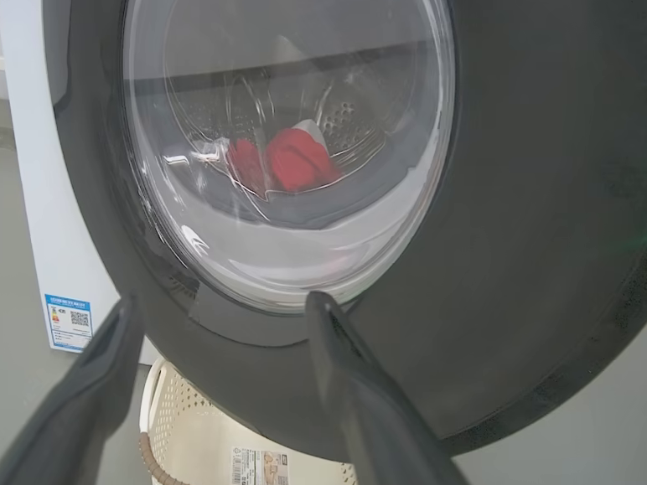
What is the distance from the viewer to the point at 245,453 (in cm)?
53.9

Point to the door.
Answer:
(540, 193)

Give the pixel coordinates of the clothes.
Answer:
(297, 162)

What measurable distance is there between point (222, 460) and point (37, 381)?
293mm

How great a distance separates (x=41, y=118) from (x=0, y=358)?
40.3cm

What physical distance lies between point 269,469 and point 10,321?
1.581 ft

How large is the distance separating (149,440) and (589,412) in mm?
758

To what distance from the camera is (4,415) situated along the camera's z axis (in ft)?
1.542

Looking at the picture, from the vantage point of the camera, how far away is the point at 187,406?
1.814 ft

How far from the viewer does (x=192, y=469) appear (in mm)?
501

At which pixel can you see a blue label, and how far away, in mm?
[70,320], 529 mm

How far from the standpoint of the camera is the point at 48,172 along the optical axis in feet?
1.322

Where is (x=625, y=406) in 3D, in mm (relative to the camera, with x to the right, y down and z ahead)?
(540, 297, 841)

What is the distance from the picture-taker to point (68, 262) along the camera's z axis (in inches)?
18.66

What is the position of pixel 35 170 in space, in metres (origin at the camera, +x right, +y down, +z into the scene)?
(-0.321, -0.081, 0.399)

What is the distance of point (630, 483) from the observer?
0.690 meters

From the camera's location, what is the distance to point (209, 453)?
525 millimetres
